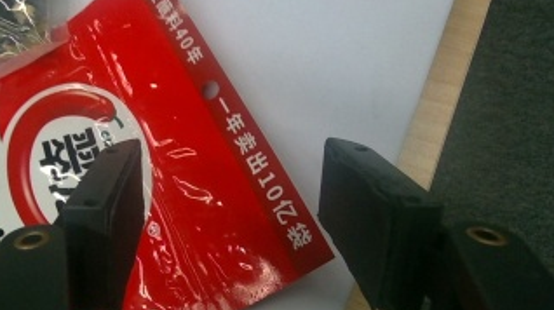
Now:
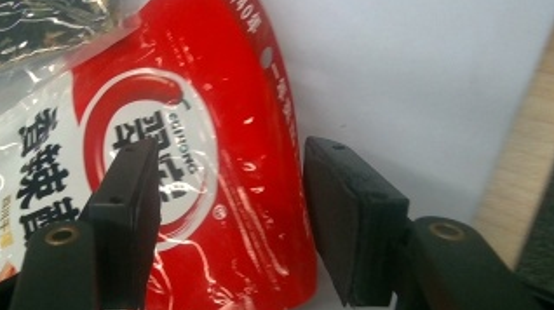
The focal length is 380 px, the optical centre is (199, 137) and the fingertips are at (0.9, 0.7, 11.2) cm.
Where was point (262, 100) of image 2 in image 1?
[203, 123]
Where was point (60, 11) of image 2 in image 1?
out of view
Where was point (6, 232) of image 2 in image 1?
out of view
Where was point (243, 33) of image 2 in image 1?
[182, 62]
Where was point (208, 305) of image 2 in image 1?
out of view
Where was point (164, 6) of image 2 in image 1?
[95, 21]
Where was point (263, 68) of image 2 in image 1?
[208, 99]
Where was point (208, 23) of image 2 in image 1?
[140, 42]
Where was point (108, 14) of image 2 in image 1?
[34, 25]
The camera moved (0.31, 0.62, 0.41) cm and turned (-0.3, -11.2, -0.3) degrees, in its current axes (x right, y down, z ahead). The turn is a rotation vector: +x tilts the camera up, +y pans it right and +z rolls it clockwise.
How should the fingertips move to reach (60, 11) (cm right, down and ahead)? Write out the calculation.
Same point in image 1: out of view, so can't triangulate
Depth by eye: about 19.4 cm
Right of the camera = (x - centre x) * depth / focal length = (60 - 199) * 19.4 / 380 = -7.1 cm
Down from the camera = (y - centre y) * depth / focal length = (11 - 137) * 19.4 / 380 = -6.4 cm
Offset = (right, down, depth) - fingertips = (-7.1, -6.4, 19.4) - (0.9, 0.7, 11.2) = (-8.0, -7.1, 8.2) cm
Would the fingertips close on that exact spot? no
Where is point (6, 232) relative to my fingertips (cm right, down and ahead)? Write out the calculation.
Same point in image 1: out of view, so can't triangulate
Depth by eye: about 17.5 cm
Right of the camera = (x - centre x) * depth / focal length = (6 - 199) * 17.5 / 380 = -8.9 cm
Down from the camera = (y - centre y) * depth / focal length = (232 - 137) * 17.5 / 380 = 4.4 cm
Offset = (right, down, depth) - fingertips = (-8.9, 4.4, 17.5) - (0.9, 0.7, 11.2) = (-9.8, 3.7, 6.3) cm
Would the fingertips close on that exact spot? no
